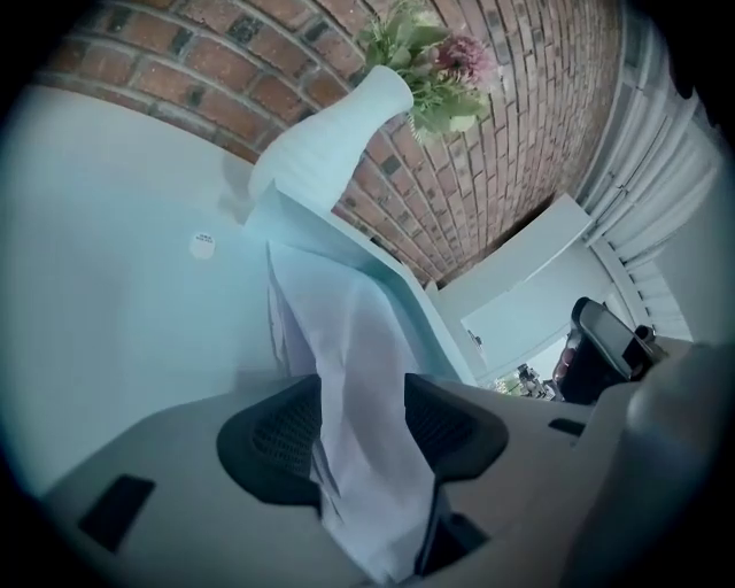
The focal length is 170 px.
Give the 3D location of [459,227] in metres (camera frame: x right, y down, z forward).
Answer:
(0.429, -0.294, 0.719)

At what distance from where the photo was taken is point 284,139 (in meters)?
0.127

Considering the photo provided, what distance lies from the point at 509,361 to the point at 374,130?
153.4 cm

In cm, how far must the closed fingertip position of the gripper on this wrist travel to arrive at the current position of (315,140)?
20.4

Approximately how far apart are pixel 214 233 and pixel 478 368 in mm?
1350

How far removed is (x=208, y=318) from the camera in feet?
0.260

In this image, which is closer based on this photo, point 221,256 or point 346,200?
point 221,256

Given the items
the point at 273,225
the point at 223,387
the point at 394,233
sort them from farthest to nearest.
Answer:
the point at 394,233, the point at 273,225, the point at 223,387

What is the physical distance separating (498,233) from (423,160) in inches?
37.96

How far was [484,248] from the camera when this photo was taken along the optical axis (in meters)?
1.089

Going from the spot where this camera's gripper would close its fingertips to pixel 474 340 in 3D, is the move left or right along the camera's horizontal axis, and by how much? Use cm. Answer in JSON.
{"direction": "right", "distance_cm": 74.8}

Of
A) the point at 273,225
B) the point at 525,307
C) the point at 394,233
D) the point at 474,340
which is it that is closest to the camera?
the point at 273,225

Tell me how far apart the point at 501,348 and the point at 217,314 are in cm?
156.7

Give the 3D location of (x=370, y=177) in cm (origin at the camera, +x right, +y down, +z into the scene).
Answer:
(0.9, -26.8, 36.4)

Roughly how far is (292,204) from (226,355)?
114mm

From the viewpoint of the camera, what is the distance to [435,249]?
806 mm

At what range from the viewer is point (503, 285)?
37.17 inches

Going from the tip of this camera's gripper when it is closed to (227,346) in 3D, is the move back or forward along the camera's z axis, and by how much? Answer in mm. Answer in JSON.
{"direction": "back", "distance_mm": 30}

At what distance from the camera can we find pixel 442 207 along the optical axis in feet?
1.819

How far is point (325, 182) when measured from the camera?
15.5cm

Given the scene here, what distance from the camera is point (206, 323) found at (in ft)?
0.253

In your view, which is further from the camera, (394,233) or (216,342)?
(394,233)

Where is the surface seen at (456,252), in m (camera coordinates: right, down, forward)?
(0.520, -0.230, 0.929)

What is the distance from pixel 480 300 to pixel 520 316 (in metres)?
0.792

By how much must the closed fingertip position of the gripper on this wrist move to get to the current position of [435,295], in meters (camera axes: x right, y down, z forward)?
(0.397, -0.030, 0.868)

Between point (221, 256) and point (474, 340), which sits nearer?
point (221, 256)

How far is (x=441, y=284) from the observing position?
1344 millimetres
